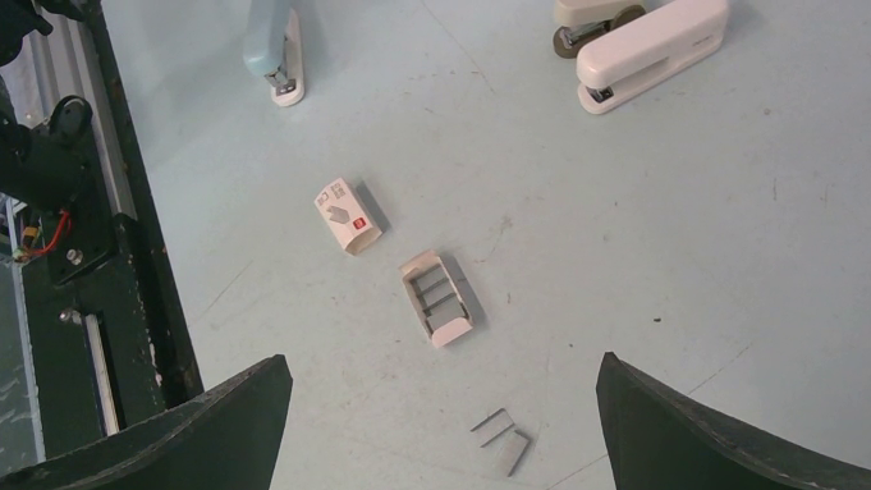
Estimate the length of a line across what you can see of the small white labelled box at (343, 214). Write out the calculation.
Physical span ≈ 5.7 cm
Endpoints: (325, 188), (366, 246)
Span in the image = √((366 - 325)² + (246 - 188)²) = 71 px
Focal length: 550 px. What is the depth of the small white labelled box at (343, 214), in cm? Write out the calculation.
Distance = focal length × physical span / span in the image = 550 × 5.7 / 71 = 44.2 cm
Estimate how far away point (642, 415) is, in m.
0.12
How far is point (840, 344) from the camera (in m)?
0.32
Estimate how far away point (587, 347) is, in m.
0.36
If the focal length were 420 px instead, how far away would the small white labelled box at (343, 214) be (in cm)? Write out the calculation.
Distance = focal length × physical span / span in the image = 420 × 5.7 / 71 = 33.7 cm
